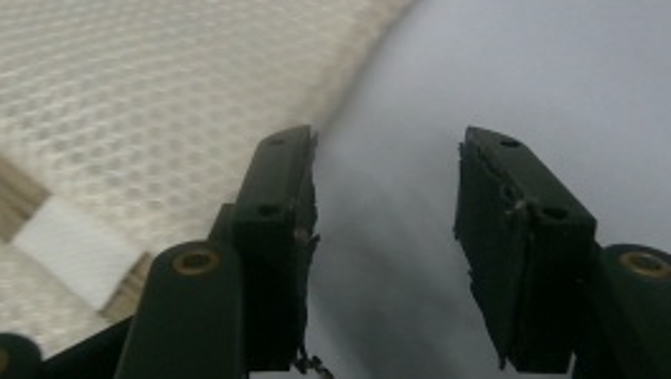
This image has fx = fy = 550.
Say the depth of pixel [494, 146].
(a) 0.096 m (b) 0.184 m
(a) 0.096 m
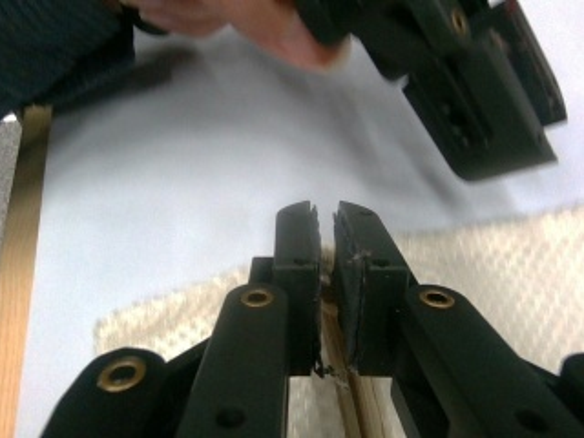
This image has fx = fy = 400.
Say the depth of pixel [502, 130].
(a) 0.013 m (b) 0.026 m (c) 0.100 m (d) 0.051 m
(c) 0.100 m
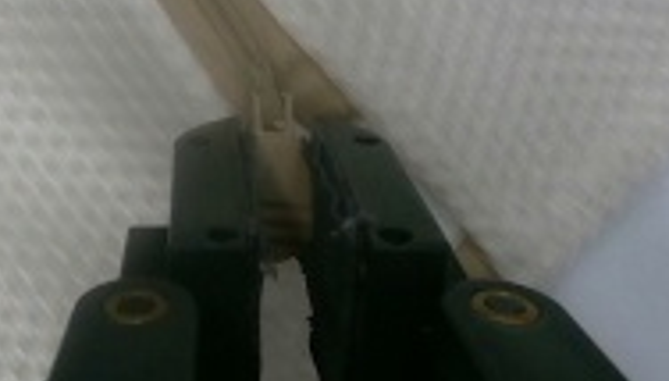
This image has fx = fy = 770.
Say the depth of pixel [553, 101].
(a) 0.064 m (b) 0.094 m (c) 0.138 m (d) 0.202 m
(c) 0.138 m
